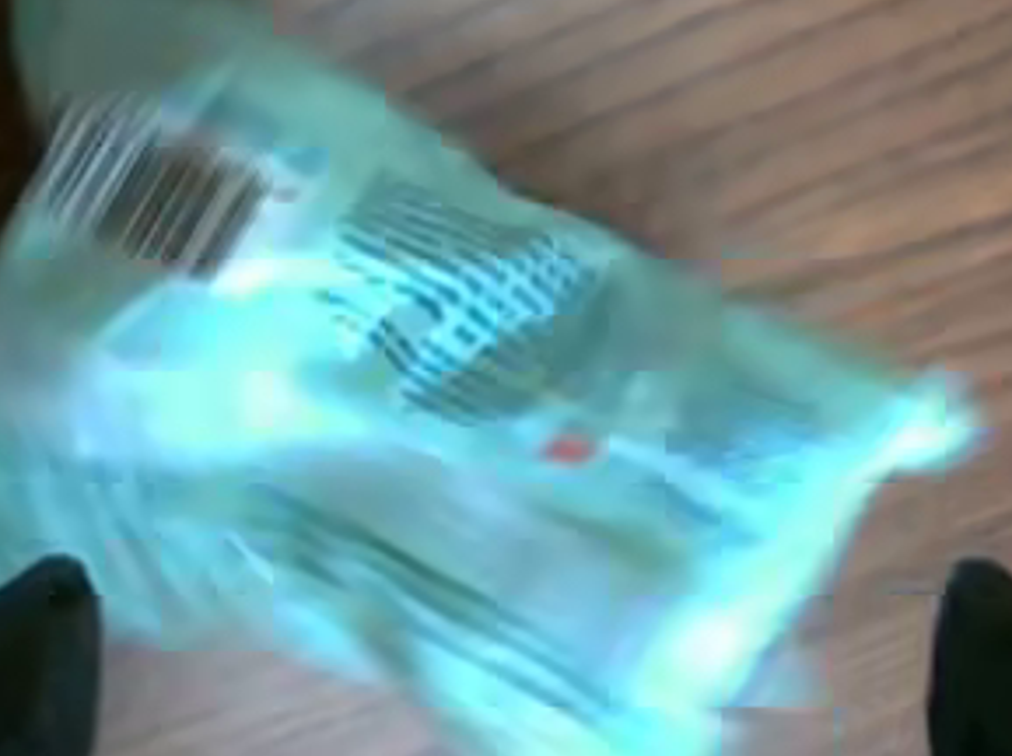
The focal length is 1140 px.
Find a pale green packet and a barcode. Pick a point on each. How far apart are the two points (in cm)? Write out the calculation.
Pale green packet: at (414, 446), depth ~ 13.2 cm
Barcode: at (141, 183), depth ~ 11.5 cm
Offset in the image plane ~ 4.0 cm
Depth offset = 13.2 - 11.5 = 1.7 cm
Distance = sqrt(offset in the image plane**2 + depth offset**2) = sqrt(4.0**2 + 1.7**2) = 4.3 cm
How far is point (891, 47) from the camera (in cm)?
17.0
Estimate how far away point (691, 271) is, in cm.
17.4
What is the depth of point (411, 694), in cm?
14.4
